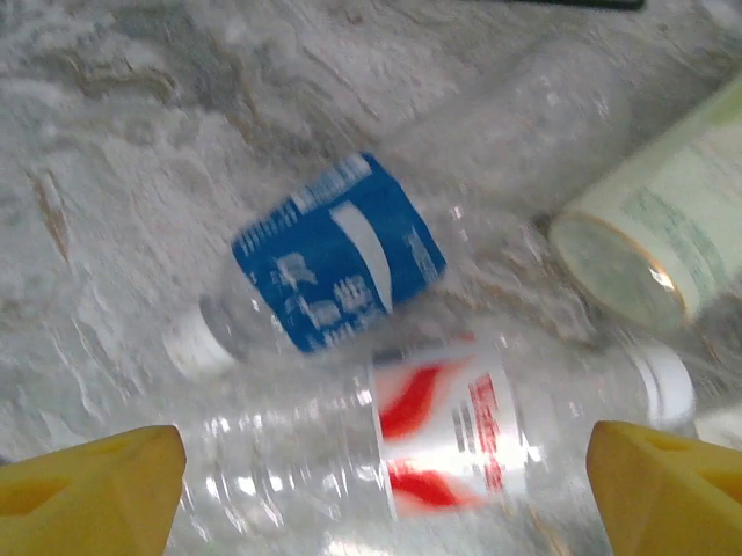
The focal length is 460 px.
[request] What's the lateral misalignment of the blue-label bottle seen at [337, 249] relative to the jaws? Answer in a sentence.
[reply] Relative to the jaws, the side-to-side position of the blue-label bottle seen at [337, 249] is 0.7 inches left.
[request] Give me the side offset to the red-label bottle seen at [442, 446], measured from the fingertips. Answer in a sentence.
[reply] To line the gripper up with the red-label bottle seen at [442, 446], it needs to move 0.8 inches right.
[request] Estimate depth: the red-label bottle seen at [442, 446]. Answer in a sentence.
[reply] The distance from the camera to the red-label bottle seen at [442, 446] is 6.1 inches.
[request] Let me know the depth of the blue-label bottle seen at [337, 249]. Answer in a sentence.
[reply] The range from the camera to the blue-label bottle seen at [337, 249] is 6.6 inches.
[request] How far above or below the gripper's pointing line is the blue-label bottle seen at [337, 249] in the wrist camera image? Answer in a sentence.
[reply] In the tool frame, the up-or-down offset from the tool line to the blue-label bottle seen at [337, 249] is 0.4 inches up.
